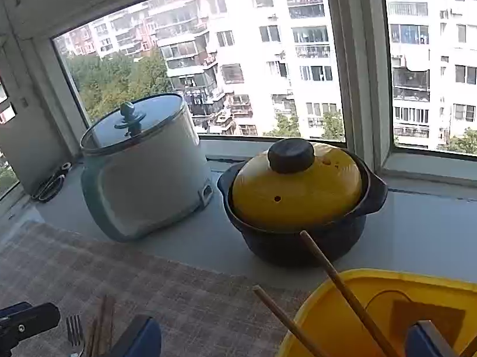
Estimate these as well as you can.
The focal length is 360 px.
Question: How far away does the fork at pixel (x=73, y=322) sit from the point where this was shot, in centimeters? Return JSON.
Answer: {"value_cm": 40}

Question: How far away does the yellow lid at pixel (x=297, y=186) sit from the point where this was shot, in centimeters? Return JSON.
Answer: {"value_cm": 36}

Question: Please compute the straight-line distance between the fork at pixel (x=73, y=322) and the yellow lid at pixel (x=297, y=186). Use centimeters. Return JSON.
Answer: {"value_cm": 33}

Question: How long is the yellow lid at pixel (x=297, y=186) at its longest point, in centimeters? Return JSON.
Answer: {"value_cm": 14}

